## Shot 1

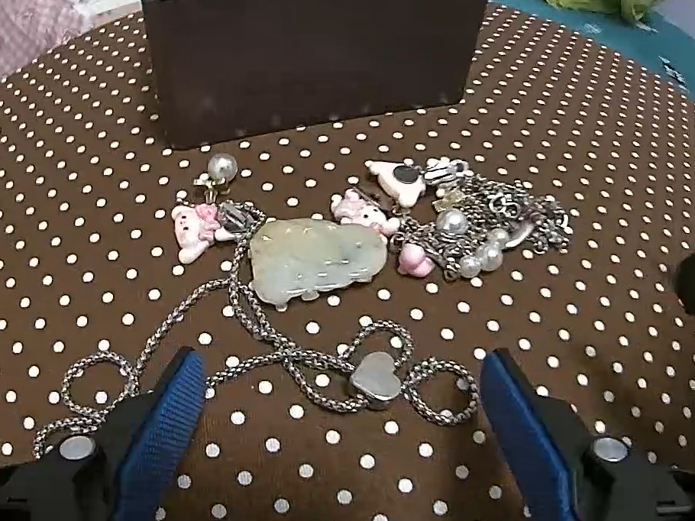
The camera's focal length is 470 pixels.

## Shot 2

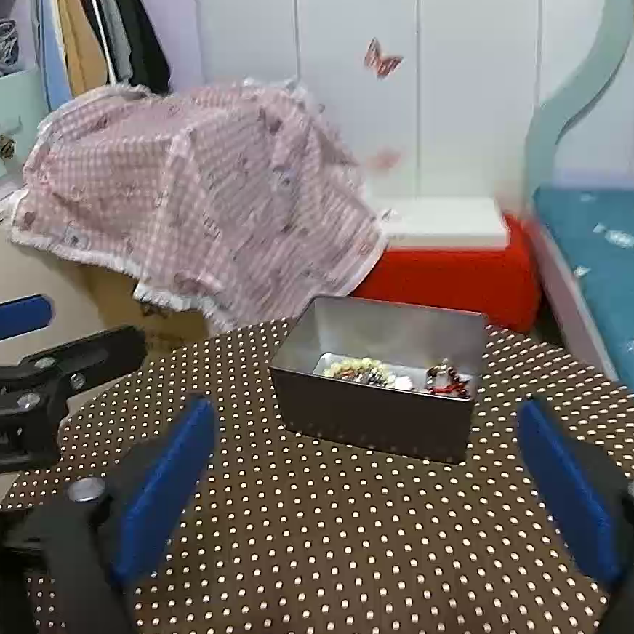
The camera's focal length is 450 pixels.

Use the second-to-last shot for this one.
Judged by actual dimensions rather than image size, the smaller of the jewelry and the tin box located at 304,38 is the jewelry.
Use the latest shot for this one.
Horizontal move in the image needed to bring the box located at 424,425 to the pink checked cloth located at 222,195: left.
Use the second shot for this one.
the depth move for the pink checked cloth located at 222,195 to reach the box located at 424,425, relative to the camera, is closer
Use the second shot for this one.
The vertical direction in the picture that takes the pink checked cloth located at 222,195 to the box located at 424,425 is down.
